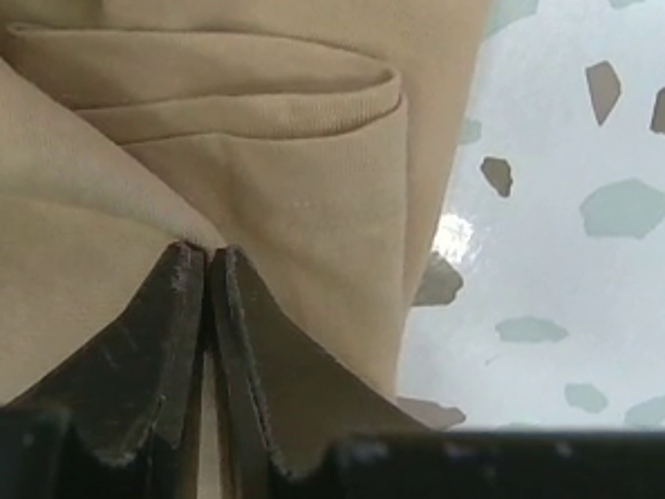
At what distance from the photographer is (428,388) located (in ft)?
0.727

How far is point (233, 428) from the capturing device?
0.249 feet

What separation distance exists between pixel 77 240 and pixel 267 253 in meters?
0.042

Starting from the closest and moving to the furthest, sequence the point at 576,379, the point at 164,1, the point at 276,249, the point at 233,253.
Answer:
the point at 233,253
the point at 164,1
the point at 276,249
the point at 576,379

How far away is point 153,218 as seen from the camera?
156 millimetres

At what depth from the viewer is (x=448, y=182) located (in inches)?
7.86

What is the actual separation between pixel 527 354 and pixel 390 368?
3.5 cm

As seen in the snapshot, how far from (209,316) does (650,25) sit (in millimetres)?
124

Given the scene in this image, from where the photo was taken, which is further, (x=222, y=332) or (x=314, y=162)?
(x=314, y=162)

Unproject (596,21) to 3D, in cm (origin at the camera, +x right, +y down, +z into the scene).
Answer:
(5.5, -4.8, 18.9)

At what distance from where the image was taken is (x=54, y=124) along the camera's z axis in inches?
5.70

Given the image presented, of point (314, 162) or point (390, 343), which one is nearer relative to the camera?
point (314, 162)

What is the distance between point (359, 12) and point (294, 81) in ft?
0.060

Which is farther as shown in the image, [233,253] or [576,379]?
[576,379]

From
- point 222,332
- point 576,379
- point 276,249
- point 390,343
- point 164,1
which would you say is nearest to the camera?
point 222,332

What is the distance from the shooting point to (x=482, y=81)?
19.1cm

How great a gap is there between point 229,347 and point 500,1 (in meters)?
0.115

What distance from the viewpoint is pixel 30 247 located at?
16.3cm

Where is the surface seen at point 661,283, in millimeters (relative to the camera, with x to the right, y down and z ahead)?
(75, 7, 216)

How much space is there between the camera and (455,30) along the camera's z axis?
174 mm

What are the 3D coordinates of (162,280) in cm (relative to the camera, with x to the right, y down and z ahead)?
(-2.4, 0.4, 12.2)

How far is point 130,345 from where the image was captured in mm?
97

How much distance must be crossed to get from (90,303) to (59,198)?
0.024 meters
